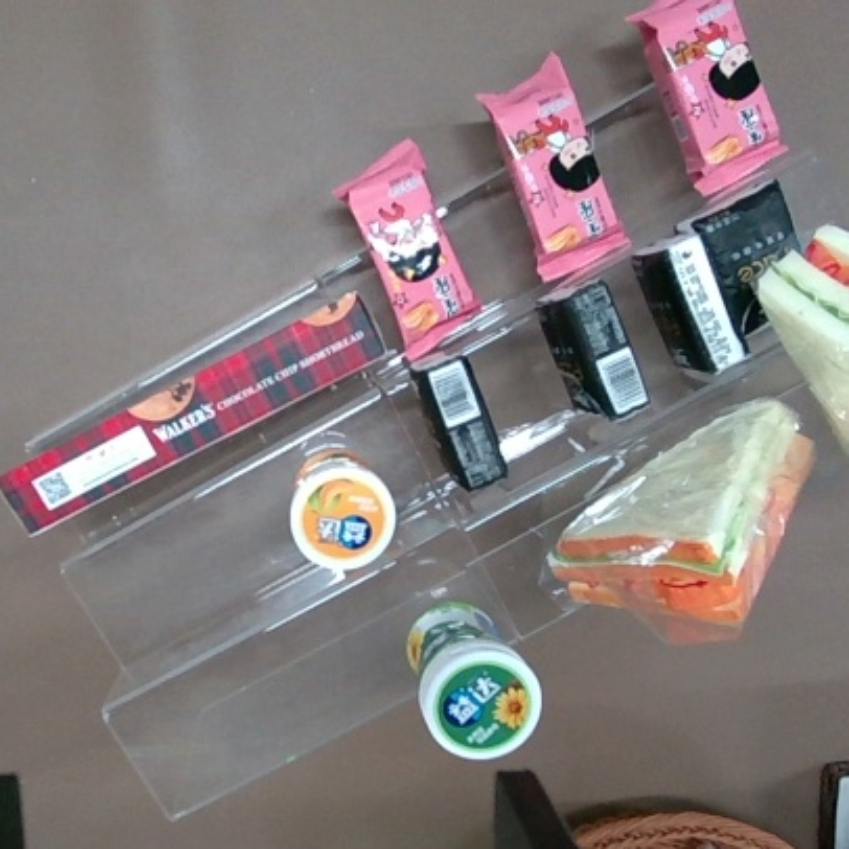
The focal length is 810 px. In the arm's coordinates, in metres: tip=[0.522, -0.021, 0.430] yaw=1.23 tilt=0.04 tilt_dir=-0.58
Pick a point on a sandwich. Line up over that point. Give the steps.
Sandwich: pixel (680, 538)
Spot straight below the gripper: (304, 521)
Offset right in the image ≈ 0.162 m
Offset up in the image ≈ 0.003 m
Image right, in the arm's axes = (cos(yaw), sin(yaw)) = (cos(1.23), sin(1.23)) = (0.334, 0.942)
Image up, in the arm's axes = (-sin(yaw), cos(yaw)) = (-0.942, 0.334)
Move = offset right · image right + offset up · image up = 0.162 · (0.334, 0.942) + 0.003 · (-0.942, 0.334) = (0.051, 0.154) m
New position = tip + move = (0.522, -0.021) + (0.051, 0.154) = (0.573, 0.133) m
Length of the move = √(0.051² + 0.154²) = 0.162 m
Lined up to begin with (within 0.02 m)? 0.162 ≥ 0.02, so no
